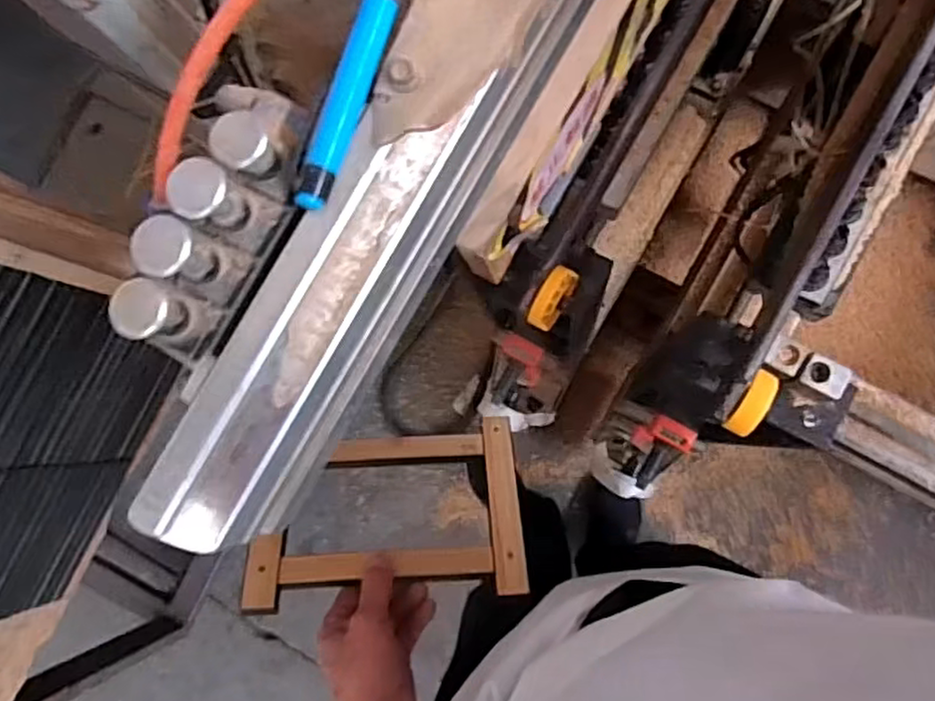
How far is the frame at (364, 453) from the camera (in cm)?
63.1
